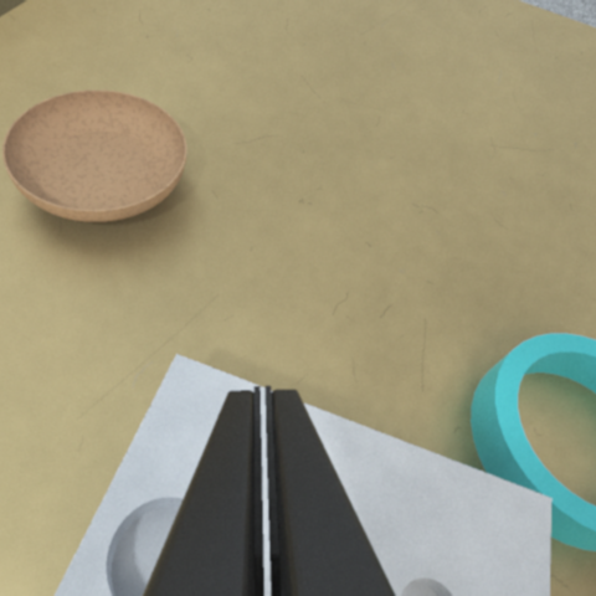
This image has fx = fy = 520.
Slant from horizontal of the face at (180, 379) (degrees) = 0
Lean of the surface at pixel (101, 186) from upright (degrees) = 90
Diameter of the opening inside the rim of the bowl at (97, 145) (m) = 0.10
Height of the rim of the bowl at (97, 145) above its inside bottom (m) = 0.02
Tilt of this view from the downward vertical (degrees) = 35
